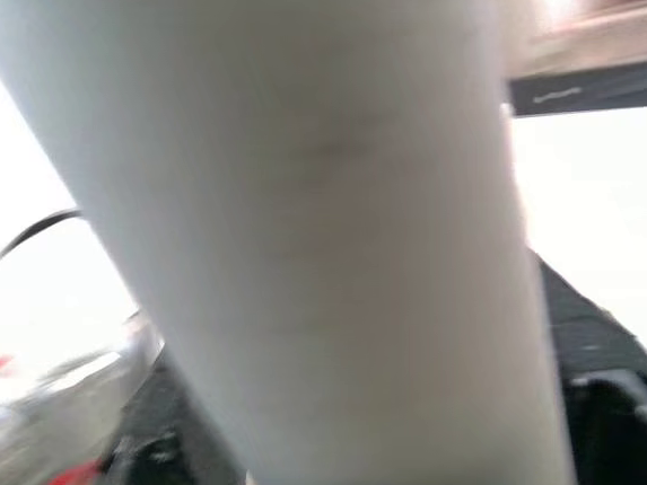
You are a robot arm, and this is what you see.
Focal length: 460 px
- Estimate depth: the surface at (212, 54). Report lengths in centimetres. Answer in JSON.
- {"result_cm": 4.1}
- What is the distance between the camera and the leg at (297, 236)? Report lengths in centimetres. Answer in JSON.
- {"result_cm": 4.8}
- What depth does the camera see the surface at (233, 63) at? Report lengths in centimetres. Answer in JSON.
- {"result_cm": 4.1}
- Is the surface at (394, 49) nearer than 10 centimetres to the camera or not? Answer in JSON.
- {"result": true}
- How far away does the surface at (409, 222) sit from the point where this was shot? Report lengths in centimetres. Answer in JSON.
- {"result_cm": 5.0}
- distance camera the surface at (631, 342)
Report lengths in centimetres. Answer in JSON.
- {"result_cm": 6.4}
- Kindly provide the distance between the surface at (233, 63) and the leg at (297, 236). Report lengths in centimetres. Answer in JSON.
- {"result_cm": 1.8}
